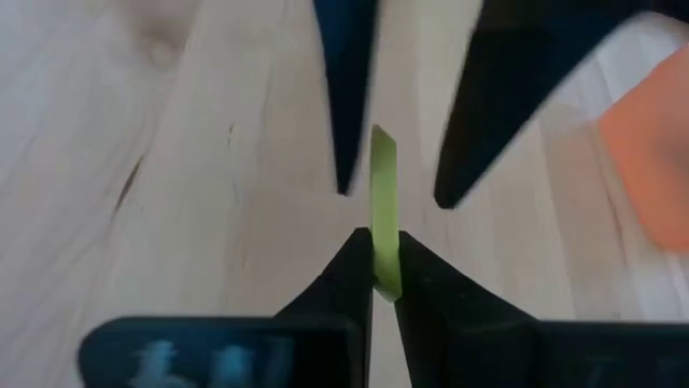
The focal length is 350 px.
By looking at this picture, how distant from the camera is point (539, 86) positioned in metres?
0.09

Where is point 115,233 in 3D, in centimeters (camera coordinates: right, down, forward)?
(-9.4, 1.6, 14.3)

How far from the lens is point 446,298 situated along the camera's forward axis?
66mm

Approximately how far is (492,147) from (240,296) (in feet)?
0.37

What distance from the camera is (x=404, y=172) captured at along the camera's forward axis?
19.8cm

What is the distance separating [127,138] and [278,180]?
0.07m

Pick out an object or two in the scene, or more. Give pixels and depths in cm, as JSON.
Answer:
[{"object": "yellow-green stick", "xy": [382, 184], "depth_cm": 10.4}]

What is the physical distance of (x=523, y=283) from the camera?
0.630 ft

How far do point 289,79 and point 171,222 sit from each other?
10.2 cm

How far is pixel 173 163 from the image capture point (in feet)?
0.53

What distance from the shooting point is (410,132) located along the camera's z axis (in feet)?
0.69

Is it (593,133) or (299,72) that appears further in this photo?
(593,133)

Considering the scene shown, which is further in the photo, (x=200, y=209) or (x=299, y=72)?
(x=299, y=72)

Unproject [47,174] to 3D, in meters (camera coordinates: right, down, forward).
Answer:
(-0.123, -0.008, 0.144)

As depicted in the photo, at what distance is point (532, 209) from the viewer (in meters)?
0.22

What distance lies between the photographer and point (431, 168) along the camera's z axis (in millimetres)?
205

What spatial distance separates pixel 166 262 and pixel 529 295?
7.22 inches
